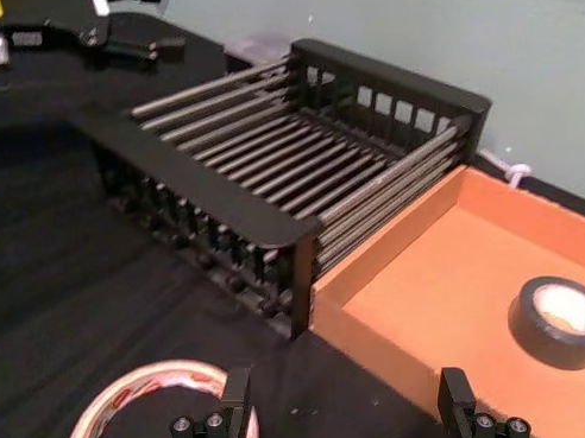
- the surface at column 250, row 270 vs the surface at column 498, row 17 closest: surface at column 250, row 270
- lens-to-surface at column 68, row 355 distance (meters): 0.29
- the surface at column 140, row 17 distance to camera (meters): 0.85
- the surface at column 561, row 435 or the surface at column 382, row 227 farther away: surface at column 382, row 227
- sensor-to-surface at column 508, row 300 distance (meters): 0.32
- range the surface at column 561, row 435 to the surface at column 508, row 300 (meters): 0.10
